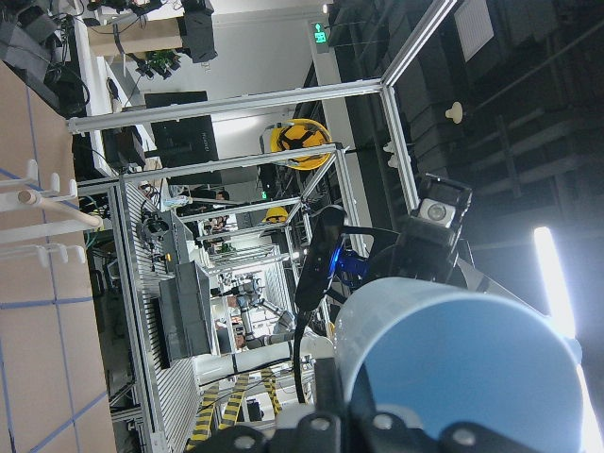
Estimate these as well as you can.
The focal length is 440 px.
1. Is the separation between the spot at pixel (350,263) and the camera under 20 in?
Yes
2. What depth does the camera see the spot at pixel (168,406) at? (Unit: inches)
70.3
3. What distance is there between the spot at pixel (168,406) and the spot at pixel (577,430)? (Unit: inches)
74.1
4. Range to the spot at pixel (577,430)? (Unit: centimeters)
14.8
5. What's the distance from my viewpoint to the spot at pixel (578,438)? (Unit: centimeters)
14.7
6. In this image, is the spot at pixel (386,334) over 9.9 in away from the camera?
No
